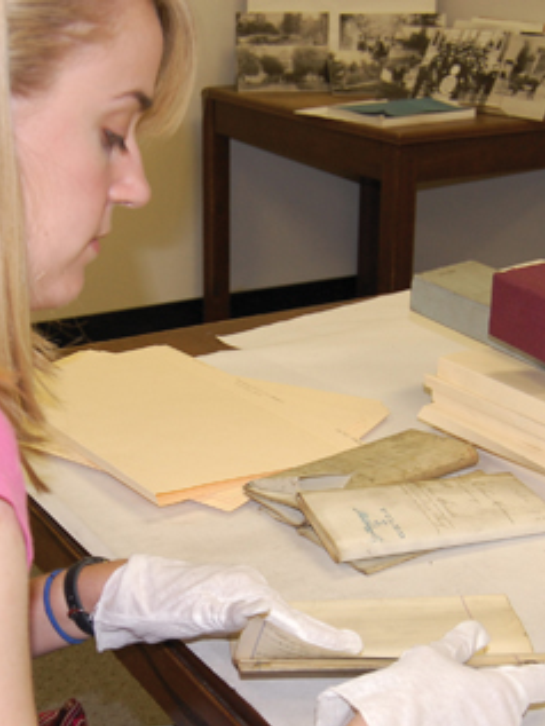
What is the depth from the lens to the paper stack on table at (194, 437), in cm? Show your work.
Opposite edges: (54, 363), (356, 444)
Physical size parallel to the image plane ~ 30.7 cm
Size in the image = sqrt((356 - 54)**2 + (444 - 363)**2) = 313 px
Focal length ~ 1120 px
Depth = focal length * physical size / size in the image = 1120 * 30.7 / 313 = 109.9 cm
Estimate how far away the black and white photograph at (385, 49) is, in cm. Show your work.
Opposite edges: (339, 24), (443, 24)
Physical size parallel to the image plane ~ 27.1 cm
Size in the image = 443 - 339 = 104 px
Depth = focal length * physical size / size in the image = 1120 * 27.1 / 104 = 291.8 cm
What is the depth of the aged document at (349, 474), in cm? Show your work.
Opposite edges: (263, 507), (463, 443)
Physical size parallel to the image plane ~ 18.4 cm
Size in the image = sqrt((463 - 263)**2 + (507 - 443)**2) = 210 px
Depth = focal length * physical size / size in the image = 1120 * 18.4 / 210 = 98.1 cm
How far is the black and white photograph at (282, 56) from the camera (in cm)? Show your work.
Opposite edges: (235, 51), (329, 51)
Physical size parallel to the image plane ~ 25.1 cm
Size in the image = 329 - 235 = 94 px
Depth = focal length * physical size / size in the image = 1120 * 25.1 / 94 = 299.1 cm
